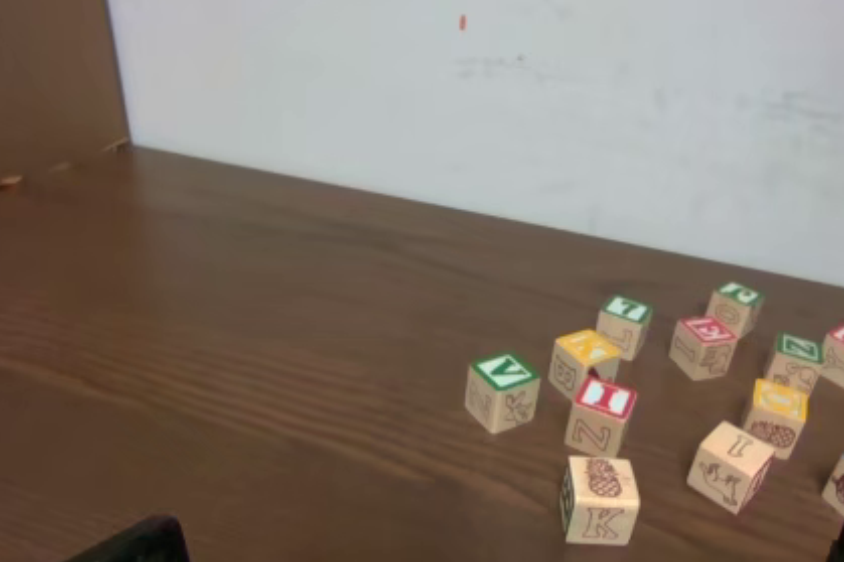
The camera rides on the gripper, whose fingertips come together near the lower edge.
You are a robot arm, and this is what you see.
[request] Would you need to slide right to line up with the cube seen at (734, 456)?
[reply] Yes
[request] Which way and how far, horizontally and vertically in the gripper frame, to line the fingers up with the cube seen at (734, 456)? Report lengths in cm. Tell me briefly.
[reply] Go 11.6 cm right and 13.3 cm down.
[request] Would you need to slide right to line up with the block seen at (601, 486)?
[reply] Yes
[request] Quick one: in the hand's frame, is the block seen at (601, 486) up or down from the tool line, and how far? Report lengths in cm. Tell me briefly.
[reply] Go 12.7 cm down.
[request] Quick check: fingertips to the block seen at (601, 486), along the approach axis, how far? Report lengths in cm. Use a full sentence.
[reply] Along the tool axis, the block seen at (601, 486) sits beyond the tool tip by 16.6 cm.
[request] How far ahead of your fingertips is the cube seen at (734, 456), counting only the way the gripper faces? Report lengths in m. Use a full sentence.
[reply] Moving straight along its axis, the tool tip reaches the level of the cube seen at (734, 456) after 0.196 m.
